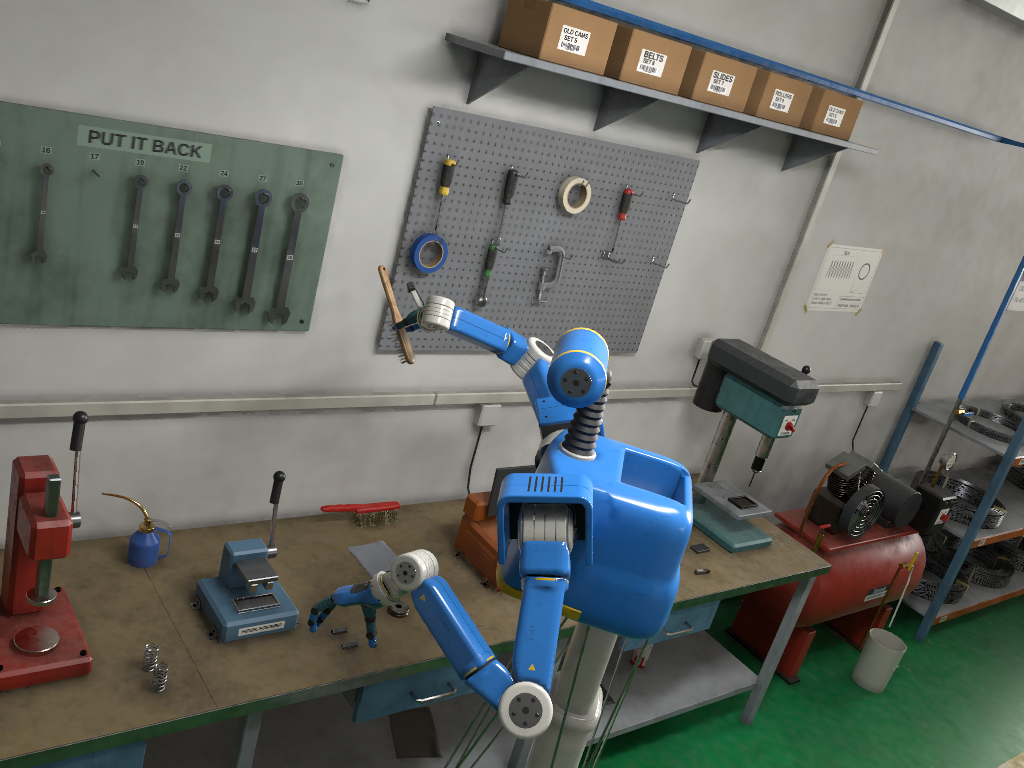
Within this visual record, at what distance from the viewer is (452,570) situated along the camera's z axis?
2.863 m

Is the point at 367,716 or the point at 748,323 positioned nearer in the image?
the point at 367,716

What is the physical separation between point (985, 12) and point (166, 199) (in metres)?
3.375

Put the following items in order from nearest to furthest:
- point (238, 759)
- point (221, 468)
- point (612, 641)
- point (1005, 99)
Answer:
point (612, 641)
point (238, 759)
point (221, 468)
point (1005, 99)

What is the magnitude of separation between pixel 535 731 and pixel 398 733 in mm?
1534

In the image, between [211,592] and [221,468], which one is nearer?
[211,592]

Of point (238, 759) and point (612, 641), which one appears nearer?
point (612, 641)

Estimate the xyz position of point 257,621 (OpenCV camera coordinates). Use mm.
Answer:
(-626, 585, 2322)

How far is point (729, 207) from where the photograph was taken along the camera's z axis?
3.468 metres

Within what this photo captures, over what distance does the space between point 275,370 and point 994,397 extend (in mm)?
4574

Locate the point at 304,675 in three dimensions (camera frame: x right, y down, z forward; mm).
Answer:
(-498, 700, 2266)

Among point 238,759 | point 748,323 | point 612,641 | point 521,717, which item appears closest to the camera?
point 521,717

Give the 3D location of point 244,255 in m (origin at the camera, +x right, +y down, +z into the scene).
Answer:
(-0.690, -0.331, 2.432)

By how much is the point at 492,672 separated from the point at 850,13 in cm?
281.5

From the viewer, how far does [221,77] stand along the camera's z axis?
222.1 cm

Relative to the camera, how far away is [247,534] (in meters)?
2.753

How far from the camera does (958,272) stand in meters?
4.672

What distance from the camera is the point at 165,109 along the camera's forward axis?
2.179m

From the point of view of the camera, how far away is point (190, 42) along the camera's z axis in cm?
214.8

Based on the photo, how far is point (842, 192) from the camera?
383.0 cm

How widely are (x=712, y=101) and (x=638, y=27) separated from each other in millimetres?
321

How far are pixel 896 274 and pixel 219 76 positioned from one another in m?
3.257

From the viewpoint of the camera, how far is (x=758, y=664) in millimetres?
4305
